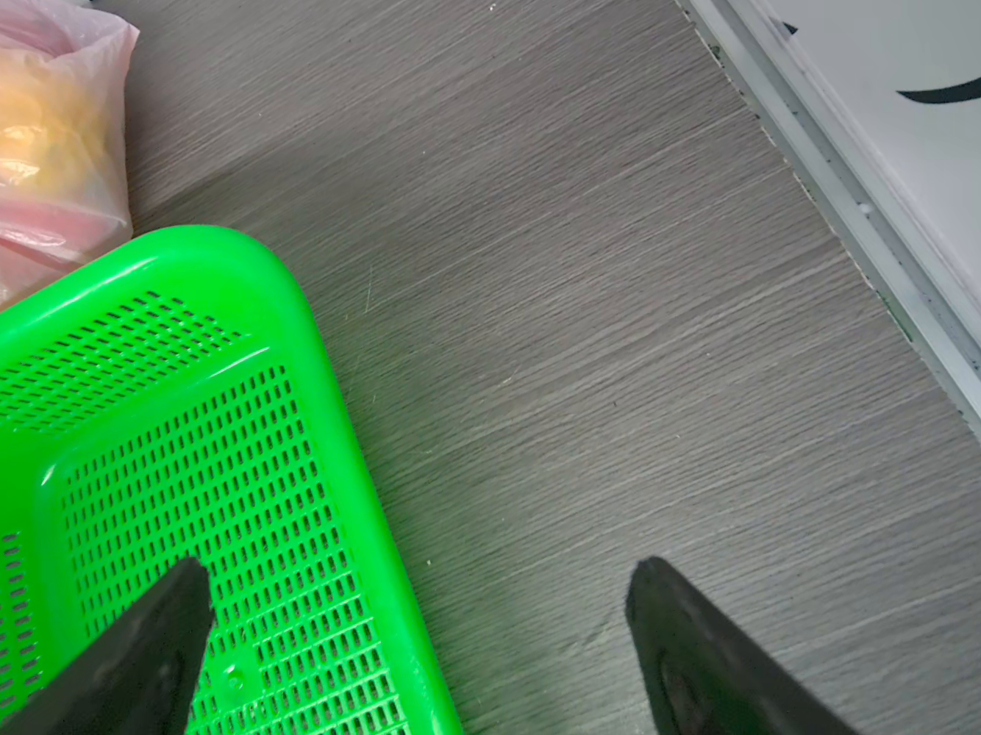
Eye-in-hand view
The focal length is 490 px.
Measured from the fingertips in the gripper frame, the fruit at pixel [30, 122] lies 22.4 centimetres to the left, 4.7 centimetres up and 21.9 centimetres forward.
